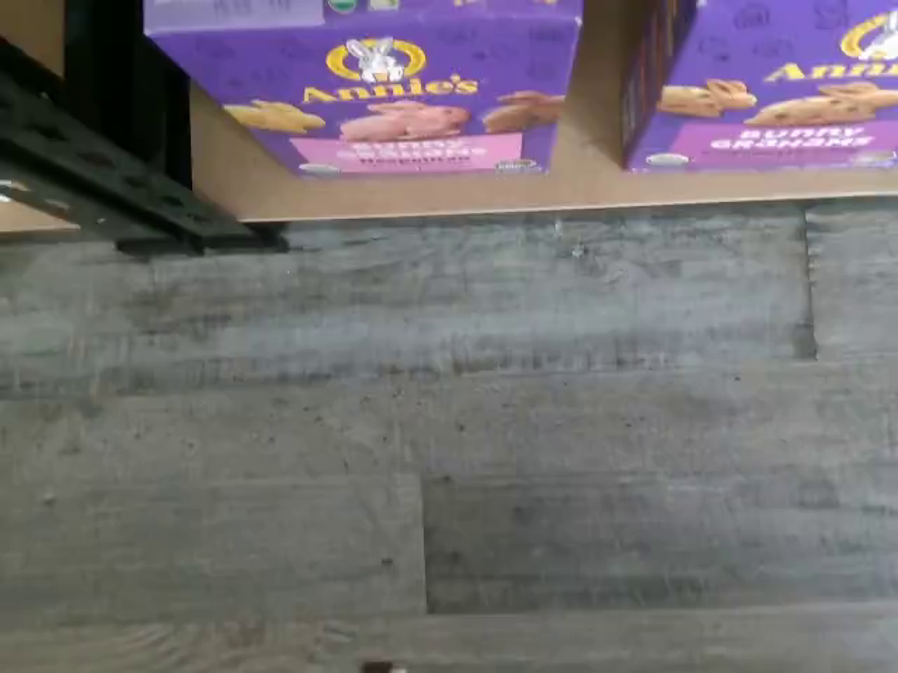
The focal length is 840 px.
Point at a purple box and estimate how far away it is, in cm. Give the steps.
Position in the image: (351, 87)
Edge pixels: (204, 87), (567, 87)
Apparent size = 567 - 204 = 363 px
Real size ≈ 13.6 cm
Depth = focal length * real size / apparent size = 840 * 13.6 / 363 = 31.5 cm
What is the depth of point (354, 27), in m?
0.27
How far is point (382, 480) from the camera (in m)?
0.53
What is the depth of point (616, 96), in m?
0.46
